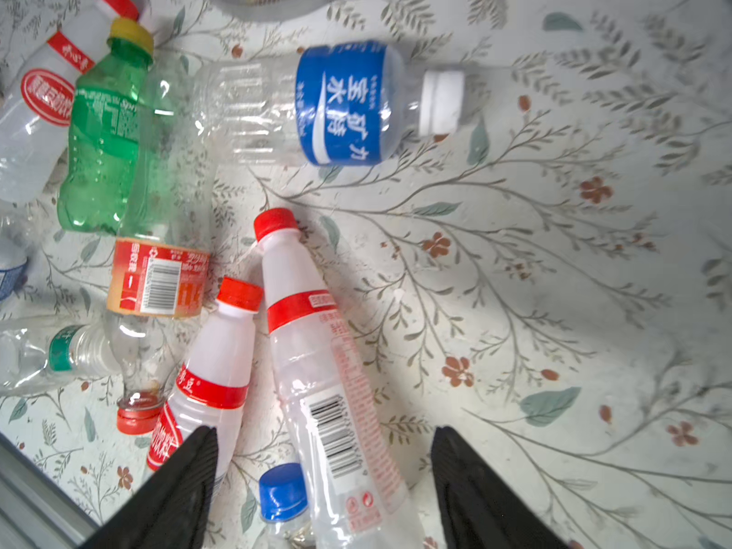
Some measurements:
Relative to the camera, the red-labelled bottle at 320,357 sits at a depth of 16.8 cm.
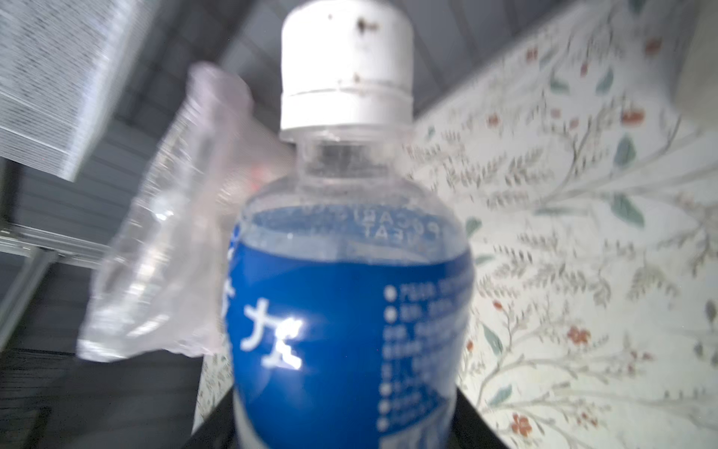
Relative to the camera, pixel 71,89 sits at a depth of 23.9 cm.
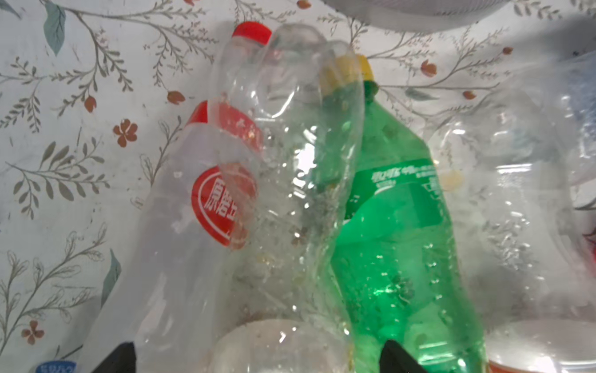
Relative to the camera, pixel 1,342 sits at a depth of 15.2 cm.
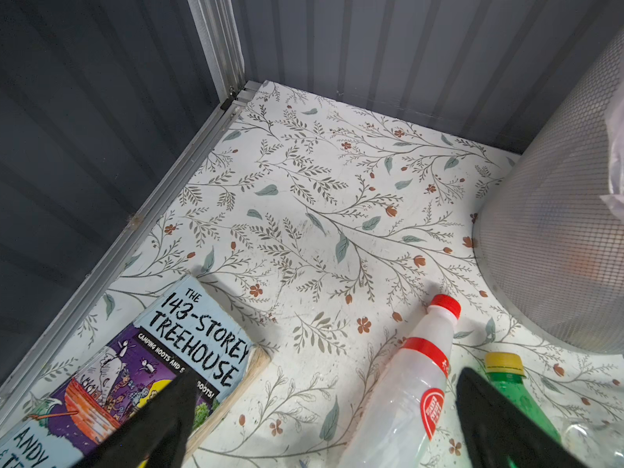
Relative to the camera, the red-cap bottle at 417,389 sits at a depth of 21.7 cm.
